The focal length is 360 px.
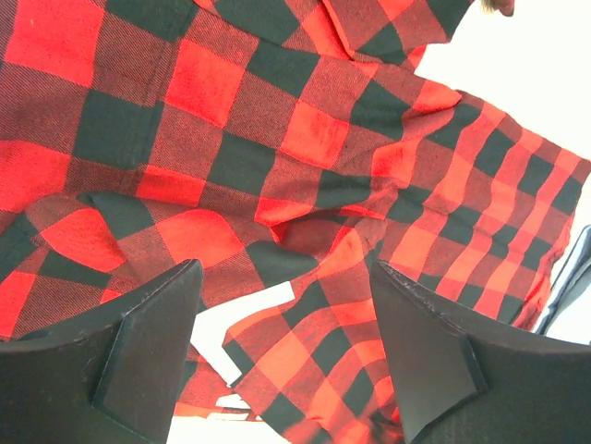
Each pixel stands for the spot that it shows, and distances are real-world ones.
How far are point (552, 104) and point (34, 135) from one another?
43.7cm

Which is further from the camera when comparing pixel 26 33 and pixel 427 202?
pixel 427 202

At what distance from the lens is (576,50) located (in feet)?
1.13

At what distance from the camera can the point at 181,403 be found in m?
0.27

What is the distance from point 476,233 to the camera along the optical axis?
1.199ft

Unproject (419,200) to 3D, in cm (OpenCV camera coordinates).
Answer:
(11.6, -2.2, 32.0)

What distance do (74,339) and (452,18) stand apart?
315mm

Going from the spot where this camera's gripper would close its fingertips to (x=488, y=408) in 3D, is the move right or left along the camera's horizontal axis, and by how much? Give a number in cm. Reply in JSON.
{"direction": "right", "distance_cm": 3.7}

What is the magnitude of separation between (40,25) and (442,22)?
0.26m

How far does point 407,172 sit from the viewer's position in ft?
0.95

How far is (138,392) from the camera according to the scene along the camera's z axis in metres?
0.09

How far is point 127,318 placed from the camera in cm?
8.6

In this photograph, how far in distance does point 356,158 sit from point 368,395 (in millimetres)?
236

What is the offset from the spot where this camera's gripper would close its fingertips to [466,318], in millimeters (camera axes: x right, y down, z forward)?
(44, 4, -63)

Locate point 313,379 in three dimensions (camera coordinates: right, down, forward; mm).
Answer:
(22, 133, 312)

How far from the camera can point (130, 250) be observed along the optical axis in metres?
0.21

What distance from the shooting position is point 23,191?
7.65 inches

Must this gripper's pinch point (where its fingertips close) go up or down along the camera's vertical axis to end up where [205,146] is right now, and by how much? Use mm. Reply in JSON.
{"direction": "up", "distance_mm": 67}

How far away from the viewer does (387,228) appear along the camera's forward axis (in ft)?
1.03

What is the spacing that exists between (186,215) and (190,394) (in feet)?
0.45

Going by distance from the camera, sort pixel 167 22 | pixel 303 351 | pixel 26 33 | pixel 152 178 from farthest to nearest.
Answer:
pixel 303 351 > pixel 152 178 > pixel 167 22 > pixel 26 33

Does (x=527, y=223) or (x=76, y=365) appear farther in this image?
(x=527, y=223)

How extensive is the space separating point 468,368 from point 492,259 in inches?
15.05

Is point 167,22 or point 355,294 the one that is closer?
point 167,22

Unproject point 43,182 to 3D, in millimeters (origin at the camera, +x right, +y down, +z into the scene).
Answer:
(-134, -23, 196)

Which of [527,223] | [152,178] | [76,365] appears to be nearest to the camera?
[76,365]

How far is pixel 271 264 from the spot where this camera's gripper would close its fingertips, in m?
0.09
